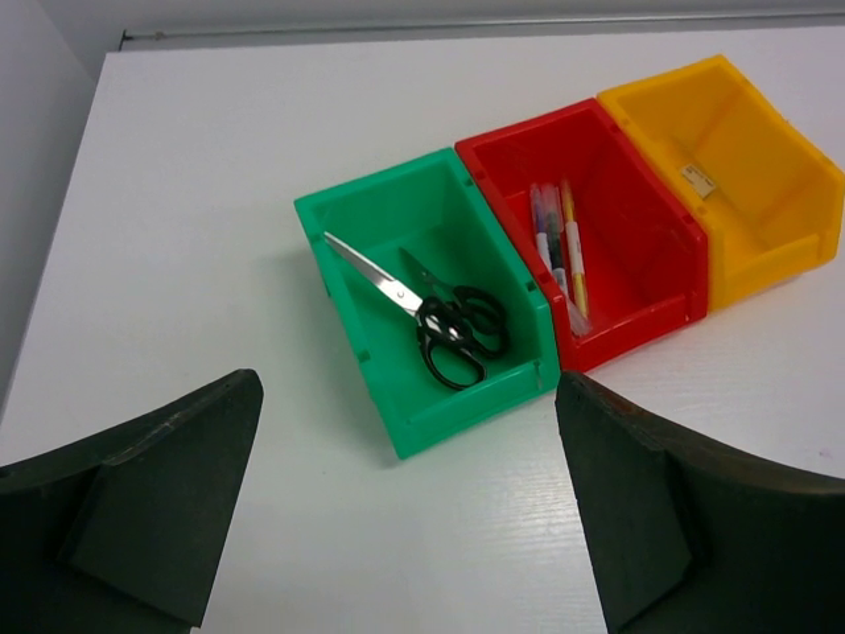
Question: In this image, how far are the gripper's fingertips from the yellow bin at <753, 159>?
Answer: roughly 38.2 centimeters

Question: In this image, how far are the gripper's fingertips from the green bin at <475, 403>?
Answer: roughly 17.5 centimeters

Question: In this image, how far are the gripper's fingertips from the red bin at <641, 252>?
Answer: roughly 28.5 centimeters

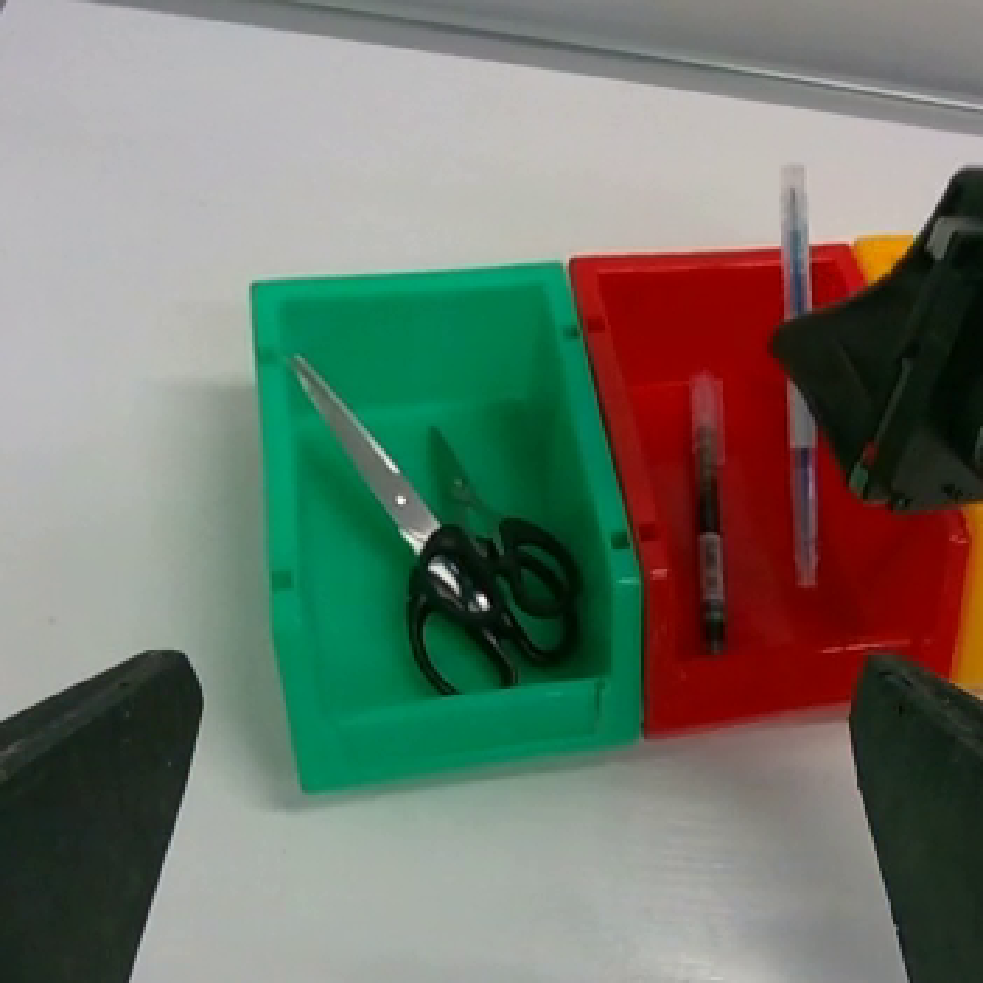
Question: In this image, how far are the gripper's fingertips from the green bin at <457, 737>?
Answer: roughly 21.9 centimeters

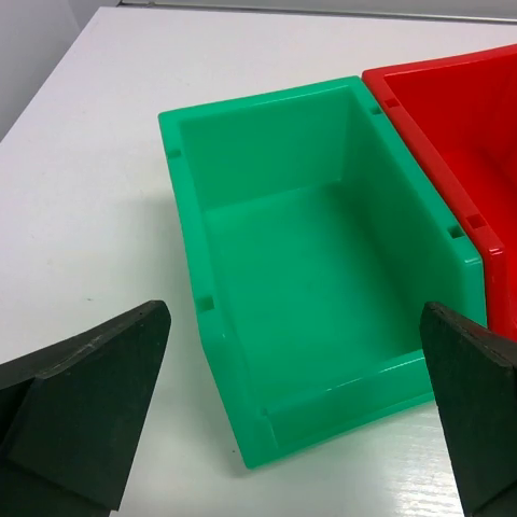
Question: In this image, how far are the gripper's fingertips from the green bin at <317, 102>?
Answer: roughly 14.2 centimeters

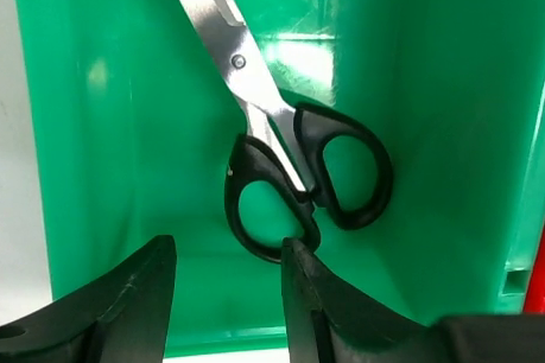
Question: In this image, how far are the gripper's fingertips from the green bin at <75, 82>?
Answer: roughly 7.5 centimeters

